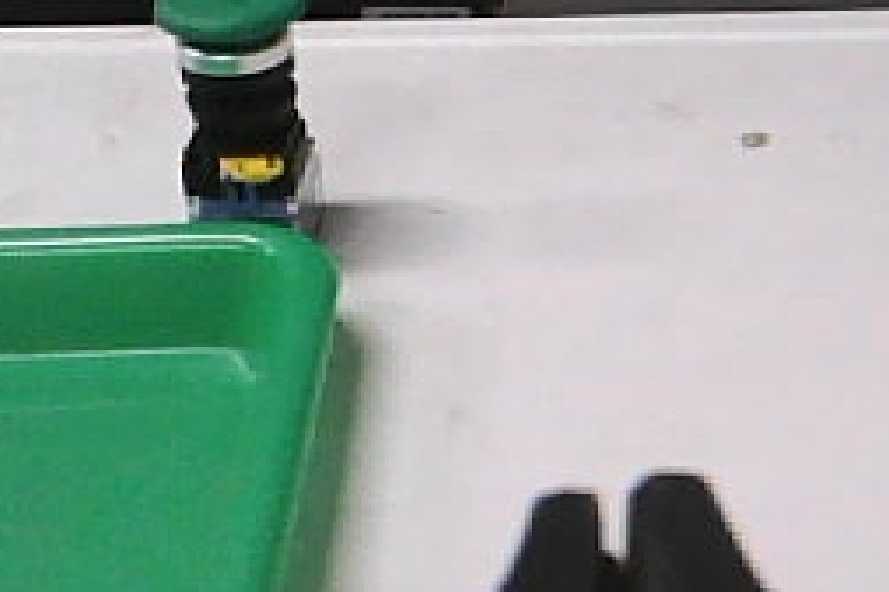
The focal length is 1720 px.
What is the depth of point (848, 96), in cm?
54.6
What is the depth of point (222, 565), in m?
0.329
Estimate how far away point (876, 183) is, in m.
0.499
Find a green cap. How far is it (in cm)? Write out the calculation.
Location: (225, 8)
Edge pixels: (155, 7), (302, 7)
Size in pixels = 302 - 155 = 147 px
Real size ≈ 3.6 cm
Depth = focal length · real size / size in pixels = 1720 · 3.6 / 147 = 42.1 cm
